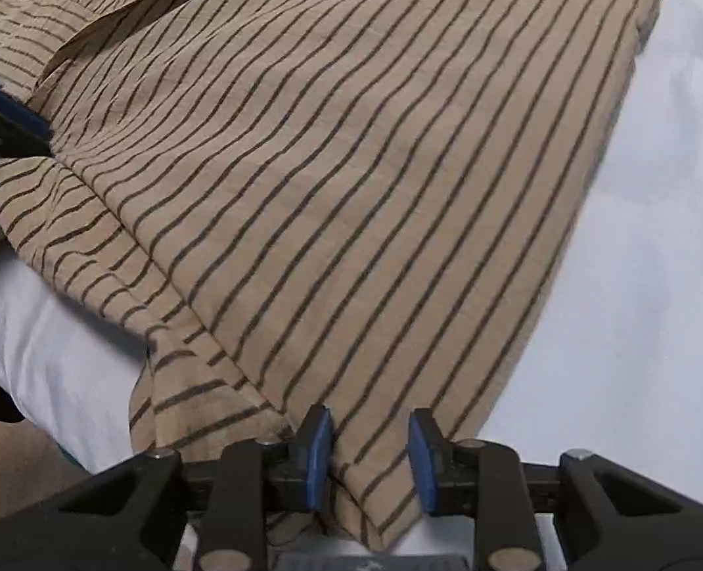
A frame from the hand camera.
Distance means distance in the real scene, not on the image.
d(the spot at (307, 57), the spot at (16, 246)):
16.3 centimetres.
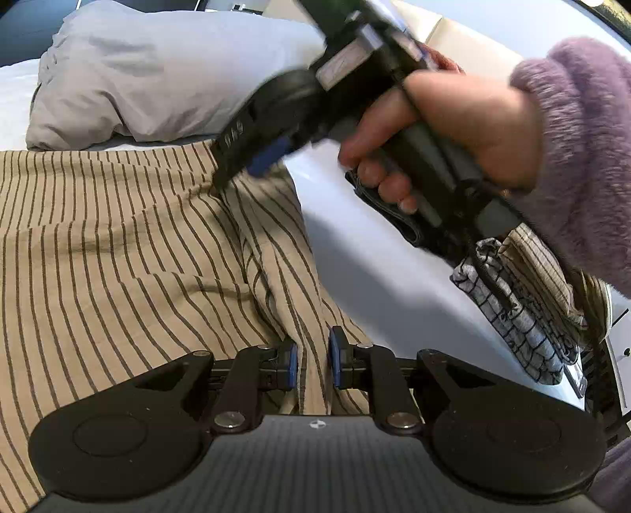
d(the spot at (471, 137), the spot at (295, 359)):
13.0 centimetres.
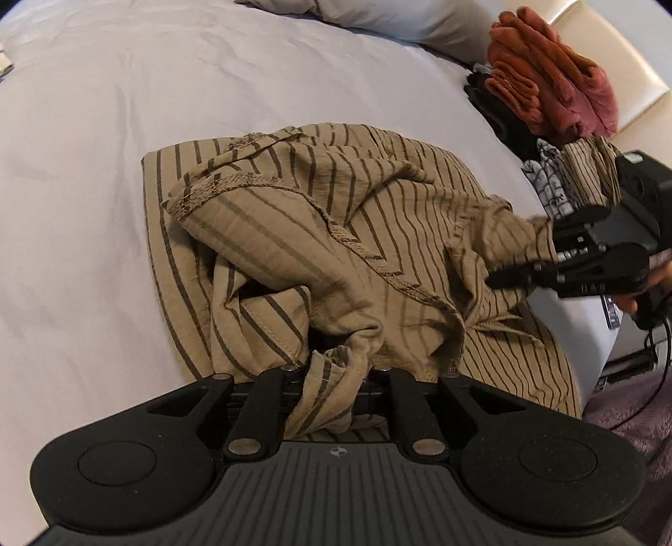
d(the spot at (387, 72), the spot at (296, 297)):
44.2 centimetres.
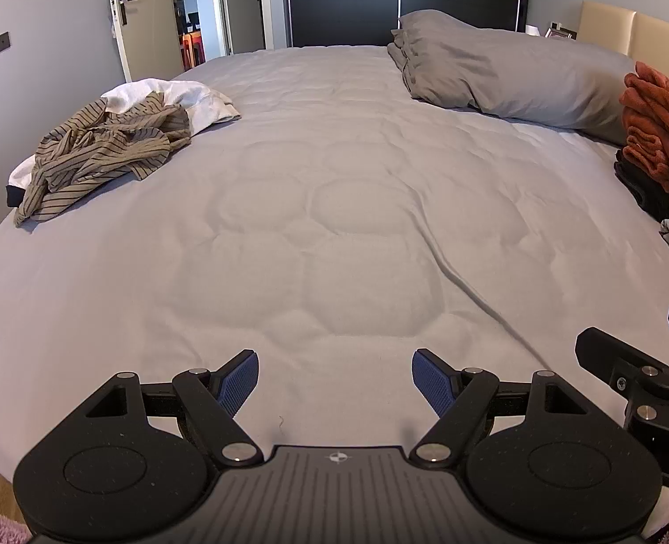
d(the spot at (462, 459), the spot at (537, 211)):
39.4 centimetres.
